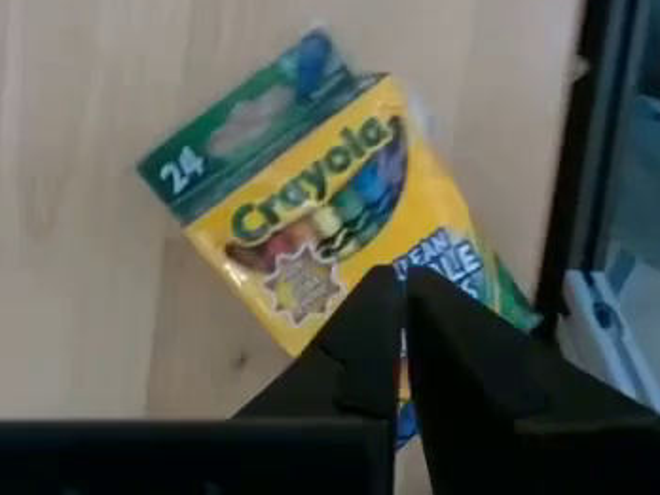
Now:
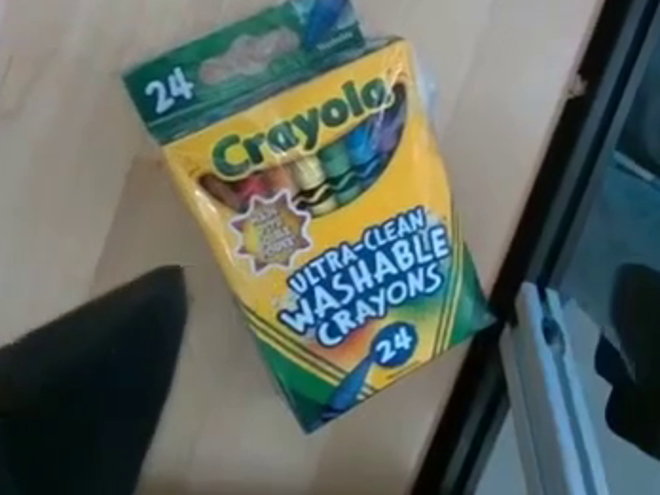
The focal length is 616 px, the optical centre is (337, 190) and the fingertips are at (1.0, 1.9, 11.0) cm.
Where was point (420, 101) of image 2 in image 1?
[418, 128]
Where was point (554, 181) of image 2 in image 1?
[577, 165]
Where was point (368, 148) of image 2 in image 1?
[377, 186]
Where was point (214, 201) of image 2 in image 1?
[243, 268]
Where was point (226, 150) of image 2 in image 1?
[244, 219]
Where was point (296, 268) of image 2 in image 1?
[333, 312]
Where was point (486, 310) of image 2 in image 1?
[531, 310]
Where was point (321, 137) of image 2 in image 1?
[330, 185]
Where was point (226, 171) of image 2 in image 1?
[248, 238]
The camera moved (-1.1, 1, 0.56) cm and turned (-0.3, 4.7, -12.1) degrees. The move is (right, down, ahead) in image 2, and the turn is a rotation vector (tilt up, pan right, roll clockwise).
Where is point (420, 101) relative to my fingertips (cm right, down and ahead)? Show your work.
Same point in image 1: (418, 128)
Lens distortion: small
Corrected for the turn = (418, 128) rotated by (0.3, -4.7, 12.1) degrees = (379, 138)
Shift in x = 379 − 420 = -41 px
Pixels from centre = 379 − 337 = 42 px
Depth = (focal length × move right − pixels from centre × move ahead) ÷ shift = (616 × (-1.1) − 42 × 0.56) ÷ (-41) = (-677.6 − 23.52) ÷ (-41) = -701.12 ÷ (-41) = 17.1 cm
Right of the camera = (x − centre x) × depth ÷ focal length = (420 − 337) × 17.1 ÷ 616 = 2.3 cm
Down from the camera = (y − centre y) × depth ÷ focal length = (101 − 190) × 17.1 ÷ 616 = -2.5 cm
From the fingertips = (right, down, depth) − fingertips = (2.3, -2.5, 17.1) − (1.0, 1.9, 11.0) = (1.3, -4.4, 6.1) cm
Between the fingers? no
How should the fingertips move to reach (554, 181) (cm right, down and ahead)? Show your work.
Same point in image 1: (577, 165)
Lens distortion: small
Corrected for the turn = (577, 165) rotated by (0.3, -4.7, 12.1) degrees = (521, 207)
Shift in x = 521 − 554 = -33 px
Pixels from centre = 521 − 337 = 184 px
Depth = (focal length × move right − pixels from centre × move ahead) ÷ shift = (616 × (-1.1) − 184 × 0.56) ÷ (-33) = (-677.6 − 103.04) ÷ (-33) = -780.64 ÷ (-33) = 23.7 cm
Right of the camera = (x − centre x) × depth ÷ focal length = (554 − 337) × 23.7 ÷ 616 = 8.3 cm
Down from the camera = (y − centre y) × depth ÷ focal length = (181 − 190) × 23.7 ÷ 616 = -0.3 cm
From the fingertips = (right, down, depth) − fingertips = (8.3, -0.3, 23.7) − (1.0, 1.9, 11.0) = (7.3, -2.2, 12.7) cm
Between the fingers? no
